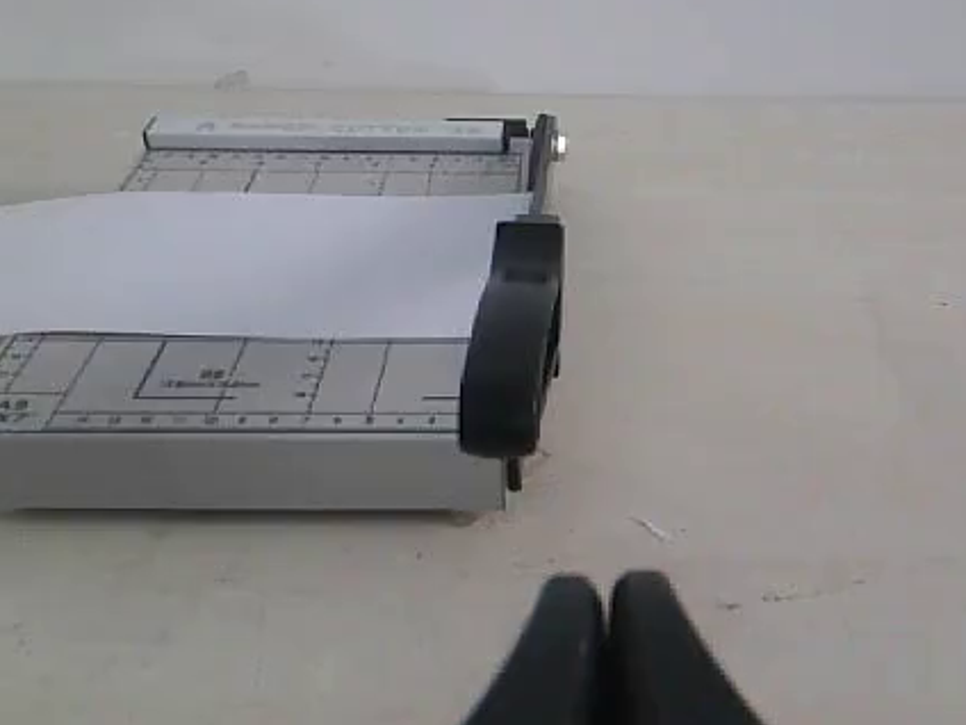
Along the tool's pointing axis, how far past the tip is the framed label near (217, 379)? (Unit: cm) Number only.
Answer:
25.5
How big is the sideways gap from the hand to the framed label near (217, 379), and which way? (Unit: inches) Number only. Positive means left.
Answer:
5.1
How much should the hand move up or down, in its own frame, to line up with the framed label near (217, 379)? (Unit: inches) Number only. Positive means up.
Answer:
-2.7
